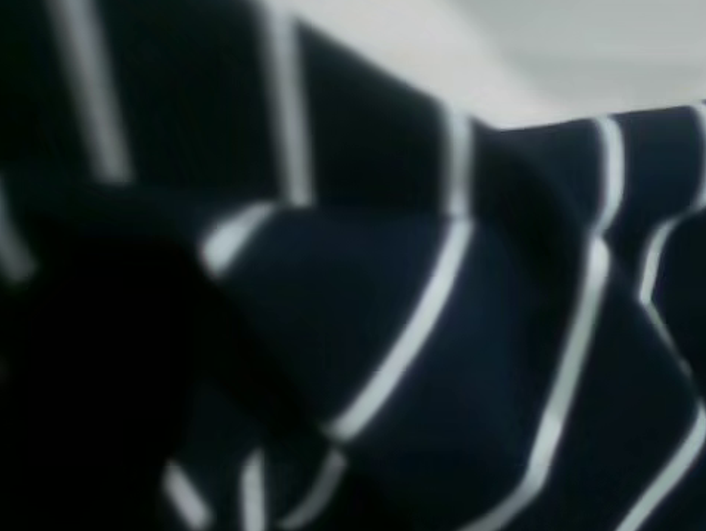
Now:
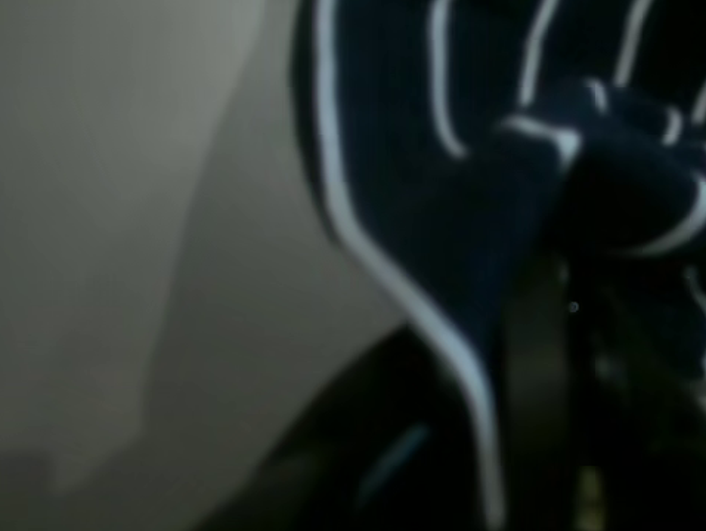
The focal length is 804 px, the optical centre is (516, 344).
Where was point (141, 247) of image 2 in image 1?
out of view
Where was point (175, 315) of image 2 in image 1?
out of view
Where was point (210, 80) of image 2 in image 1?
out of view
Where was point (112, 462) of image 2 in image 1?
out of view
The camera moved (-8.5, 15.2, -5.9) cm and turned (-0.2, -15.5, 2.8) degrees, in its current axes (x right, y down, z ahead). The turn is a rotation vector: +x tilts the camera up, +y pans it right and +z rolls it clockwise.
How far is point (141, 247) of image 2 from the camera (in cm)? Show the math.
Match in image 1: out of view, so can't triangulate
Estimated depth ≈ 22.3 cm
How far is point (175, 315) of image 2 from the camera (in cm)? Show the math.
Match in image 1: out of view, so can't triangulate
Estimated depth ≈ 22.3 cm
